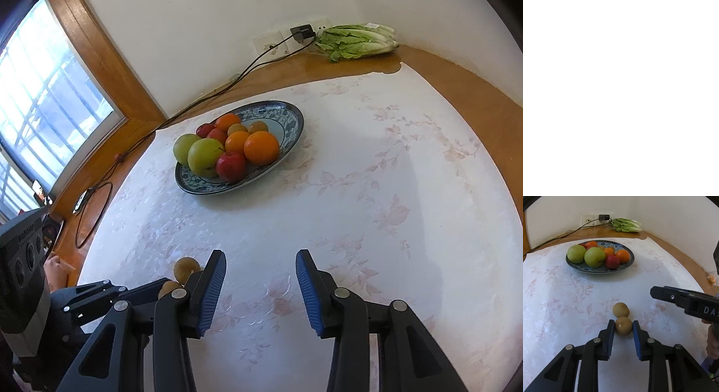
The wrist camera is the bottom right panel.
**Estimate the distance that separates the spot at (610, 332) and the spot at (631, 224).
(A) 60.7 in
(B) 97.6 in
(C) 37.7 in
(D) 23.4 in**
(D)

**What's the distance to the spot at (610, 332) from the camera position?
(A) 3.7 in
(B) 5.3 in
(C) 2.7 in**
(A)

**Range to the spot at (631, 224)?
(A) 17.9 in
(B) 10.4 in**
(A)

